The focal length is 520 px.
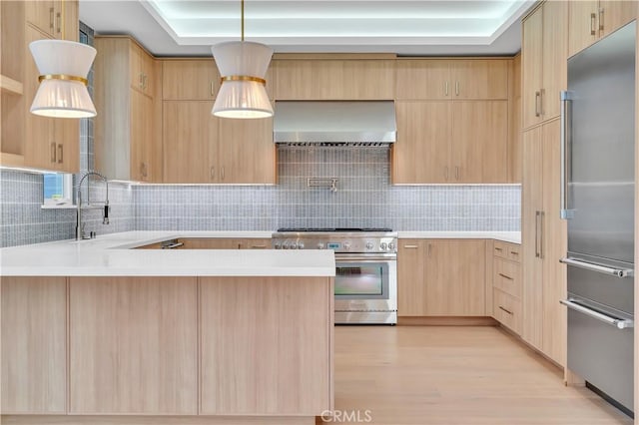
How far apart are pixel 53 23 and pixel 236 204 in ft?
8.89

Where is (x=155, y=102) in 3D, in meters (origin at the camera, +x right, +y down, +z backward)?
(-1.66, -1.12, -5.25)

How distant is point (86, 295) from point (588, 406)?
9.35 feet

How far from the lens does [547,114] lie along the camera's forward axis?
11.9ft

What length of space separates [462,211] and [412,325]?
1399 millimetres

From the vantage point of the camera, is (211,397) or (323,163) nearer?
(211,397)

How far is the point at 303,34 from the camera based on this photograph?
4.95 m

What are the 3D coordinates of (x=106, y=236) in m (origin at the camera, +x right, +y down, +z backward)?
(-1.84, 0.21, -4.47)

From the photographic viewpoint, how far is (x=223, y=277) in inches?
102

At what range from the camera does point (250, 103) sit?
2258 millimetres

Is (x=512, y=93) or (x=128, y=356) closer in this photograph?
(x=128, y=356)

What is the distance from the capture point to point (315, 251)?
298 cm

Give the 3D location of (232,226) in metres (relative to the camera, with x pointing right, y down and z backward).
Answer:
(-0.95, 0.16, -5.61)

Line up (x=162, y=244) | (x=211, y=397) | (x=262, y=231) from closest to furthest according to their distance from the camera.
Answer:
(x=211, y=397) → (x=162, y=244) → (x=262, y=231)

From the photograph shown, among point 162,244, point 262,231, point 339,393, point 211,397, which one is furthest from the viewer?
point 262,231

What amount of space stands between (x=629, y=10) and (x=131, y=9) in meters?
3.35

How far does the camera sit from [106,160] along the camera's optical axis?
462cm

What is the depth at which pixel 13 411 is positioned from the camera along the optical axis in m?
2.61

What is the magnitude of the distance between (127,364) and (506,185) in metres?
4.28

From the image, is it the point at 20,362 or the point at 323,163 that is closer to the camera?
the point at 20,362

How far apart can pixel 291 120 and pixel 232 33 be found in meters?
0.99

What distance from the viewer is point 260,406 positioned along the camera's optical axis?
102 inches

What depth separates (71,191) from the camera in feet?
13.3
